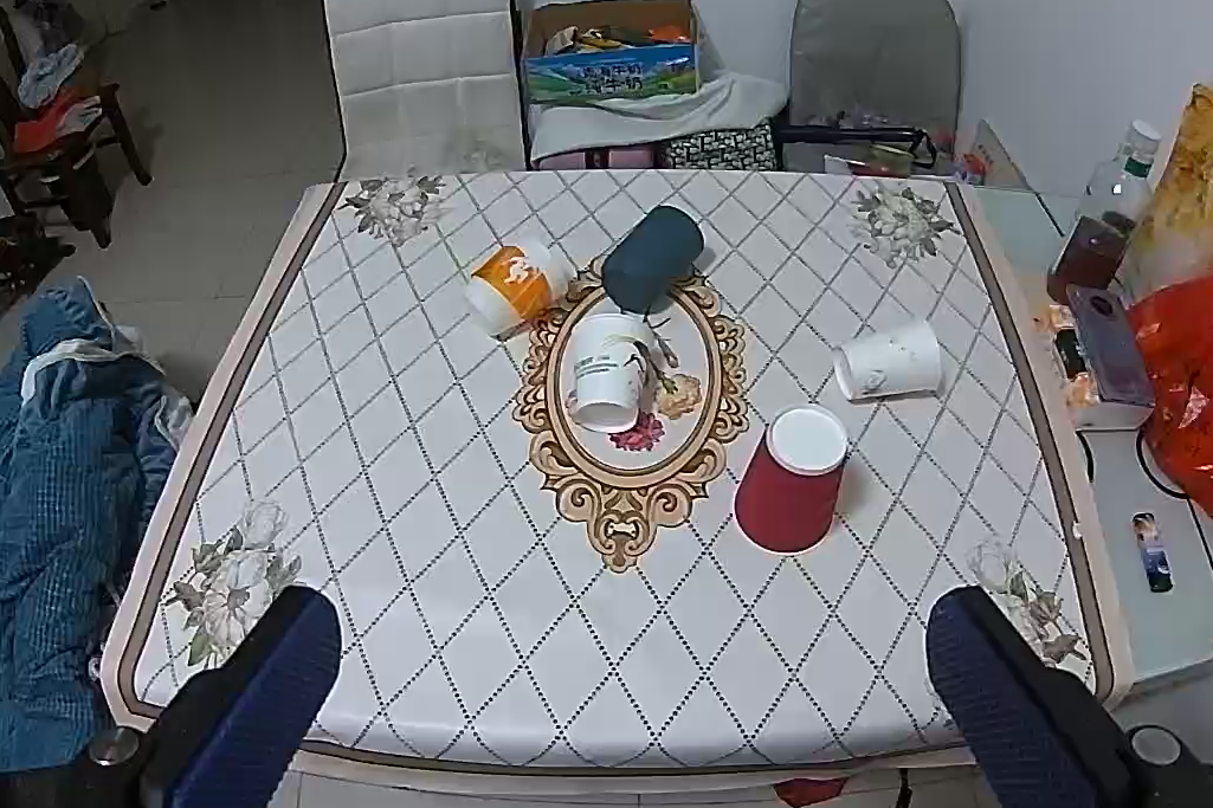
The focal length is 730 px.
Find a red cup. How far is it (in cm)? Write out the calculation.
Position in the image: (789, 480)
Endpoints: (748, 466), (840, 492)
Size in pixels = √((840 - 748)² + (492 - 466)²) = 96 px
True size ≈ 7.3 cm
Distance from the camera = focal length · true size / size in pixels = 730 · 7.3 / 96 = 55.5 cm
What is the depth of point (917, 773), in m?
1.069
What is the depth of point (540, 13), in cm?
143.6
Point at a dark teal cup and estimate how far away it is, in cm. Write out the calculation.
Position in the image: (653, 272)
Endpoints: (625, 234), (679, 284)
Size in pixels = √((679 - 625)² + (284 - 234)²) = 74 px
True size ≈ 7.5 cm
Distance from the camera = focal length · true size / size in pixels = 730 · 7.5 / 74 = 74.0 cm
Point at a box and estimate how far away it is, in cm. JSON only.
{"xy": [611, 46], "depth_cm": 136.1}
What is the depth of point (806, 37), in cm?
140.6
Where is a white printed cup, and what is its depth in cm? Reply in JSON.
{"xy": [611, 373], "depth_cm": 62.5}
